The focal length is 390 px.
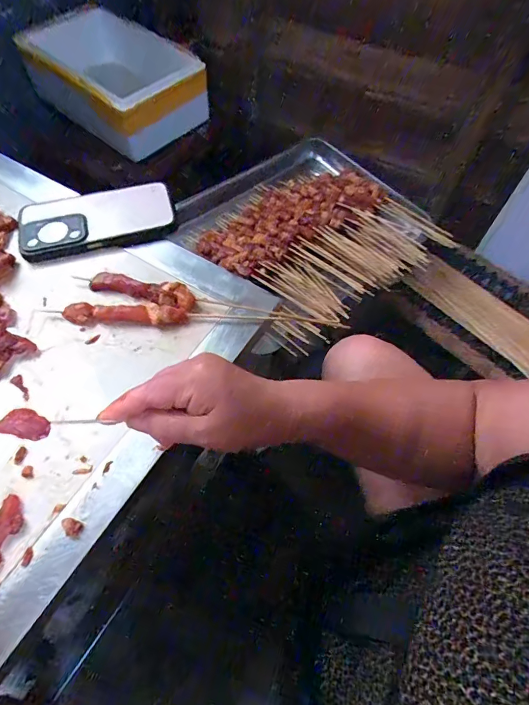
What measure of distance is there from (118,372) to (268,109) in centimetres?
59.2

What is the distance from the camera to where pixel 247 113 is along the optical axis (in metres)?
0.755

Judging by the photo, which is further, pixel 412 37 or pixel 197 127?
pixel 197 127

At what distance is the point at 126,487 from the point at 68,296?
208mm

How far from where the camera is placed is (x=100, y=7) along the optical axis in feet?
2.961

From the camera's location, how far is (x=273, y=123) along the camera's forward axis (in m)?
0.758

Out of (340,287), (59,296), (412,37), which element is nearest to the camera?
(412,37)

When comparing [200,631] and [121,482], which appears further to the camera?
[200,631]

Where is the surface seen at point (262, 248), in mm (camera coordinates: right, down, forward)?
(-3, -173, 653)

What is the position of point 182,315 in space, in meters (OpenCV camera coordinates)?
(-0.080, -0.036, 0.386)

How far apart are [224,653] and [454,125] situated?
72.1cm

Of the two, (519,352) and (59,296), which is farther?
(519,352)

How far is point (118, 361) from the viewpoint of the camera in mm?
371

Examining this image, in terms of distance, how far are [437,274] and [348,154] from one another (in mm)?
291

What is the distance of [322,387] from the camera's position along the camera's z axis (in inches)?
13.43

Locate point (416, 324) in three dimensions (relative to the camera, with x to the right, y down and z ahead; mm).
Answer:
(273, -51, 707)

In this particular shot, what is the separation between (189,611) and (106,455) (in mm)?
166

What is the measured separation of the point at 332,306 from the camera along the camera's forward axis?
1.960ft

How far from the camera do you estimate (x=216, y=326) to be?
0.390 m

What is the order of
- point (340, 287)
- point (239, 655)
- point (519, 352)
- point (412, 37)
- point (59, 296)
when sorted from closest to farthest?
point (412, 37)
point (239, 655)
point (59, 296)
point (340, 287)
point (519, 352)

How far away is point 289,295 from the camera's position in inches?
23.99

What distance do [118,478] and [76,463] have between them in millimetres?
38

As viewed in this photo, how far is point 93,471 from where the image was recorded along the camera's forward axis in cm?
31.9
